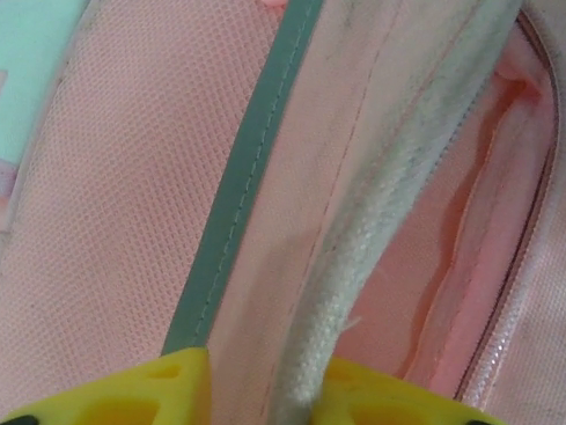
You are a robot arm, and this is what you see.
> What is the depth value of the surface at (484,398)?
[a] 0.32 m
[b] 0.17 m
[c] 0.09 m
c
> How far is the surface at (193,125) from where the picture was taken?
[a] 0.12 m
[b] 0.31 m
[c] 0.19 m
a
> Which of the surface at (134,141) and the surface at (410,403) is at the greater distance from the camera?
[a] the surface at (134,141)
[b] the surface at (410,403)
a
> depth of the surface at (161,155) relative to the surface at (330,393), how much more
[a] 0.03 m
[b] 0.02 m
[c] 0.05 m
c
> Give an estimate of the distance between the surface at (410,403) and the surface at (161,155).
[a] 0.09 m
[b] 0.17 m
a
> Q: distance between the surface at (330,393) and the surface at (134,141)?
[a] 0.33 m
[b] 0.09 m
[c] 0.05 m
[d] 0.17 m
b
> How far are the surface at (42,273) and the surface at (193,125) from each other?
[a] 0.04 m
[b] 0.12 m
[c] 0.06 m
[d] 0.21 m
c
